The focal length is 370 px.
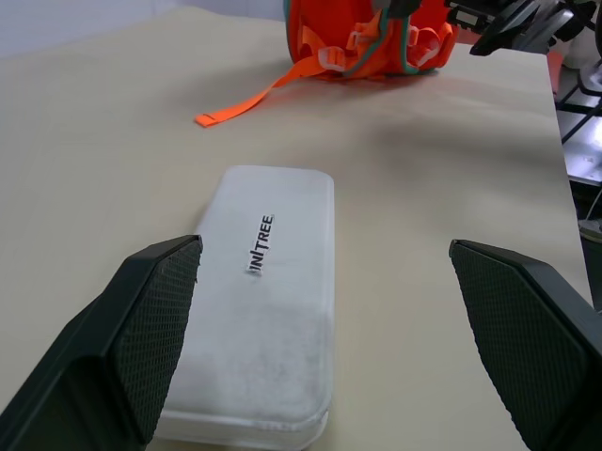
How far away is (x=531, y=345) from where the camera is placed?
2.68 inches

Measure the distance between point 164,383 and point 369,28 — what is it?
1.258 ft

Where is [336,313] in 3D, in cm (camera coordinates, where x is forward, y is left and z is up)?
(19.1, -1.8, -4.5)

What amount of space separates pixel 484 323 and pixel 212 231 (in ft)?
0.461

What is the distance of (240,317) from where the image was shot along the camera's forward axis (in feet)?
0.491

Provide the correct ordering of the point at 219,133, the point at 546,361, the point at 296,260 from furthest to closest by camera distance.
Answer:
the point at 219,133 > the point at 296,260 > the point at 546,361

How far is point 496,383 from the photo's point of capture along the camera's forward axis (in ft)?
0.255

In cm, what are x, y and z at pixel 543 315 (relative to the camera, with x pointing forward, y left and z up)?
(6.5, -4.3, -1.6)

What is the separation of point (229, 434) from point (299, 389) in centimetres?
2.8

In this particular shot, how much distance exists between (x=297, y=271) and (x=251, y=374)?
5.8cm

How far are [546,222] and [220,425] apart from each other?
0.255 metres

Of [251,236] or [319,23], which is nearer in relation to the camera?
[251,236]

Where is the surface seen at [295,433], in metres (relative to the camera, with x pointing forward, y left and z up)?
(0.121, 0.002, -0.068)

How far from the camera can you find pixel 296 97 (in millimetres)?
426

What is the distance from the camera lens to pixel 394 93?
0.442 meters

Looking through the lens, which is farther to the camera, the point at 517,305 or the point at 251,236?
the point at 251,236

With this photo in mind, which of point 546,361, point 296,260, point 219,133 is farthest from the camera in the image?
point 219,133

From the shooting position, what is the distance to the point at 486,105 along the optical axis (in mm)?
421

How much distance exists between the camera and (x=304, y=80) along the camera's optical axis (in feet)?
1.533

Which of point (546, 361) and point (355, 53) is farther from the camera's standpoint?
point (355, 53)

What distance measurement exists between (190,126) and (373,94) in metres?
0.216

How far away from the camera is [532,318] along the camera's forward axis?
0.222 ft

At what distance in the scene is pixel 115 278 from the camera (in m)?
0.071
